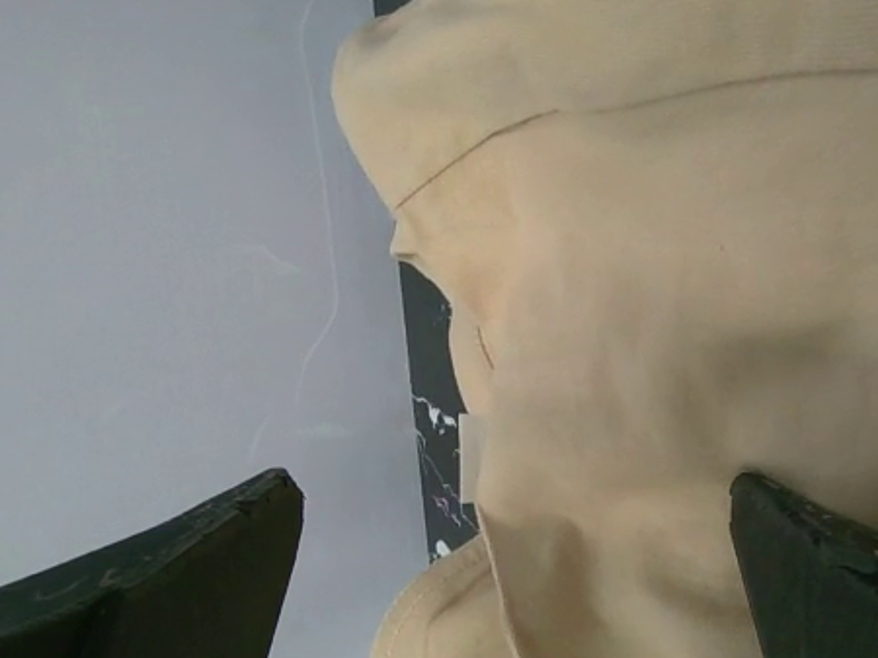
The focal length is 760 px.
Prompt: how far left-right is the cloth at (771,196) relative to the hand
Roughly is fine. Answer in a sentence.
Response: The left/right displacement of the cloth at (771,196) relative to the tool tip is 4 centimeters to the right.

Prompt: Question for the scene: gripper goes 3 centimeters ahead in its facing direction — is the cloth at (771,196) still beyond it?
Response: Nope

